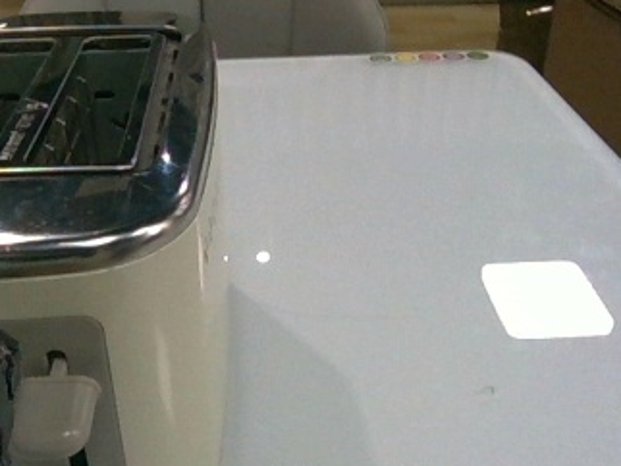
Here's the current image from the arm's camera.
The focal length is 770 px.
Operator: So how far away from us is pixel (371, 330) in this picture? Round it.
Robot: 50 centimetres.
Operator: So how far away from us is pixel (610, 268) in this picture? Round it.
Robot: 56 centimetres.
Operator: So how far away from us is pixel (180, 183) in this picture? Round it.
Robot: 28 centimetres.
Operator: So how far away from us is pixel (147, 388) in this picture? Round it.
Robot: 28 centimetres.
Operator: So how far away from us is pixel (326, 18) in this picture? Round it.
Robot: 100 centimetres.
Operator: So how far away from us is pixel (326, 62) in this picture? Round it.
Robot: 86 centimetres.
